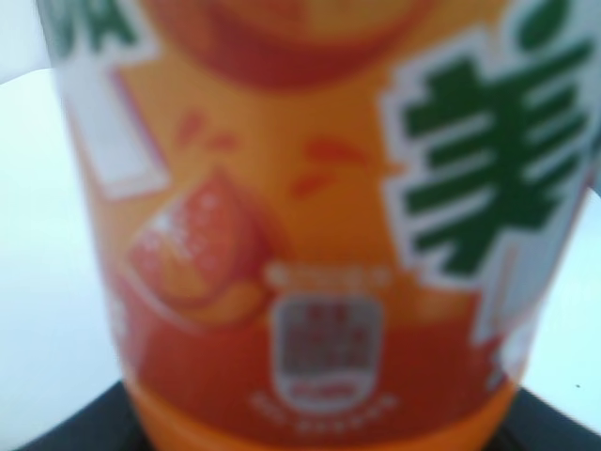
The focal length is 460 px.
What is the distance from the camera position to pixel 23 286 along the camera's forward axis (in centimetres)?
22.0

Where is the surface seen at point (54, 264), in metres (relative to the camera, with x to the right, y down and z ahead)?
(-0.125, 0.026, 0.233)

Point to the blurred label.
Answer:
(310, 283)

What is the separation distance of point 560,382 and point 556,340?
2.1cm

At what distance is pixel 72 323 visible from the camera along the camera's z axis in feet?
0.684

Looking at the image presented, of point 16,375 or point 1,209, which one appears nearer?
point 16,375

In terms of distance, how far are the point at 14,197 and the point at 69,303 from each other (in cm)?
9.3

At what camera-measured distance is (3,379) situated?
0.184 metres

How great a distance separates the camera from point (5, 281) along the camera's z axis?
0.730 feet

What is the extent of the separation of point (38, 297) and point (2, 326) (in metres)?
0.019

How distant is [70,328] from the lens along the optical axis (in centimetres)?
20.6

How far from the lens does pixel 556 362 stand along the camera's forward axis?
0.615ft

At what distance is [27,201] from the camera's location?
26.7 cm

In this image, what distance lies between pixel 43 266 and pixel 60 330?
4.3 centimetres

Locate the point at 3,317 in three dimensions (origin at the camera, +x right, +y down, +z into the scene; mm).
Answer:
(-134, 47, 207)

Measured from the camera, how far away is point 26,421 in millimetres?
170
